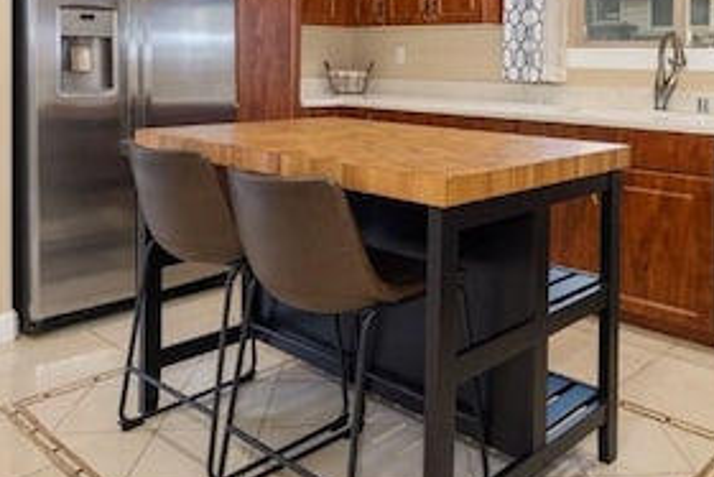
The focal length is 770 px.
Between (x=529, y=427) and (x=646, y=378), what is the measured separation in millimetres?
940

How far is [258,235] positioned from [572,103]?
2.70 m

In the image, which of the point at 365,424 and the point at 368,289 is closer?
the point at 368,289

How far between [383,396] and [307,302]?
84 centimetres

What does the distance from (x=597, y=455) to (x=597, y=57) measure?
237 cm

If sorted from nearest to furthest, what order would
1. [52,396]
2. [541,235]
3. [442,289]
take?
[442,289] → [541,235] → [52,396]

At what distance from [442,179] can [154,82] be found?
7.62ft

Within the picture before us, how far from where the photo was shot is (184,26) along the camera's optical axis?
11.8 ft

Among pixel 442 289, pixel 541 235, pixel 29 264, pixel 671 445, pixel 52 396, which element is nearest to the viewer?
pixel 442 289

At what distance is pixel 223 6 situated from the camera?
3.71m

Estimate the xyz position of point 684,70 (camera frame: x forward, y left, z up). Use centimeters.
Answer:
(358, -163, 83)

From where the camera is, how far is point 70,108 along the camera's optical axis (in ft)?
10.9

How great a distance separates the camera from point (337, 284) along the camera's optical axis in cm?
178

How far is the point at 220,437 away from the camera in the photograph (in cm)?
257

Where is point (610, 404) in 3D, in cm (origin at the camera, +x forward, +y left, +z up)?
(229, -75, -48)

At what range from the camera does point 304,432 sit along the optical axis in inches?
102

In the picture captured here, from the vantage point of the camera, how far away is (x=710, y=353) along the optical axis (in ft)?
10.1

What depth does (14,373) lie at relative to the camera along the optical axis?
121 inches

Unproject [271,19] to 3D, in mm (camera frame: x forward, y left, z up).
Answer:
(4118, 458, 1201)

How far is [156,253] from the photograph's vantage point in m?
2.65

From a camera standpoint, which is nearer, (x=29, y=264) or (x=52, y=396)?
(x=52, y=396)

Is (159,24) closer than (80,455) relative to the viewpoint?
No

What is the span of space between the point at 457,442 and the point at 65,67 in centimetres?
221
